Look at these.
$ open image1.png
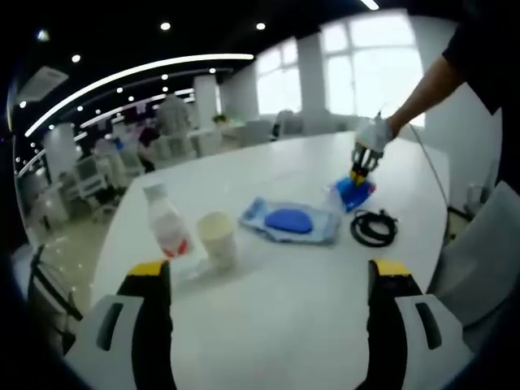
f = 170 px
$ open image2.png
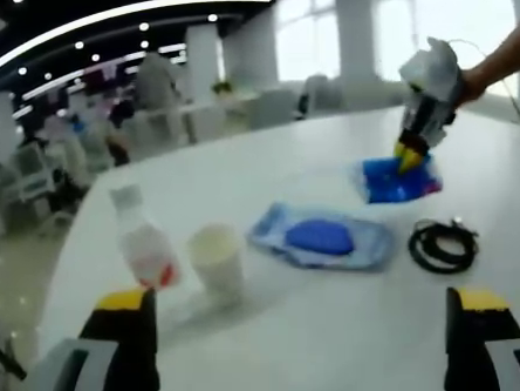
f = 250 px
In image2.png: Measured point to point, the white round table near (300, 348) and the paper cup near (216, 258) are 0.4 ft apart.
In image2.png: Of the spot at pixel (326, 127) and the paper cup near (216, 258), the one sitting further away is the spot at pixel (326, 127).
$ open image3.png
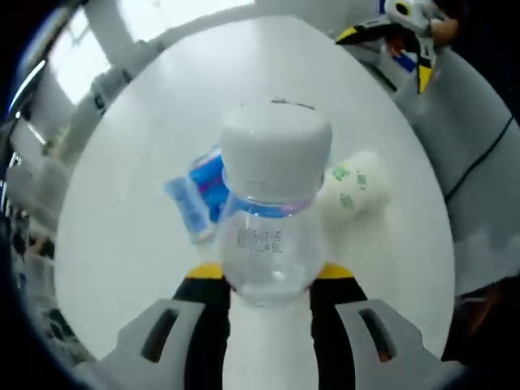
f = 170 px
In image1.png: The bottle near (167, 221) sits 0.7 ft from the camera.
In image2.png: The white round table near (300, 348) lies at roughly 0.7 ft from the camera.
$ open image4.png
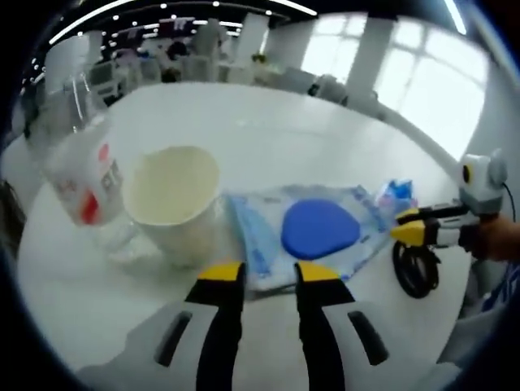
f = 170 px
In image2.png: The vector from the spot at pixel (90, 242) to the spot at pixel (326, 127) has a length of 3.4 ft.
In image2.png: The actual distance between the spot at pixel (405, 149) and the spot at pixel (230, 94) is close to 11.3 ft.
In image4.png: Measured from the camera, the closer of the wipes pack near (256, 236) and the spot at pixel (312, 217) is the wipes pack near (256, 236).
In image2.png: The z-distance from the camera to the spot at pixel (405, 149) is 1.0 ft.
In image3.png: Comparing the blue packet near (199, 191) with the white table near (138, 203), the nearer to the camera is the blue packet.
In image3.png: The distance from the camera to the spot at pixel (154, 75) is 1.9 ft.
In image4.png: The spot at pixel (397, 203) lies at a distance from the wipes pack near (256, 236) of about 0.8 ft.
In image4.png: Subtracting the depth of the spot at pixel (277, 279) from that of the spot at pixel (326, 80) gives 6.2 ft.
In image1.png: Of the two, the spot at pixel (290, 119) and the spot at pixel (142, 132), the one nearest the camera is the spot at pixel (142, 132).
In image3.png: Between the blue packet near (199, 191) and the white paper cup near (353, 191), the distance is 0.6 ft.
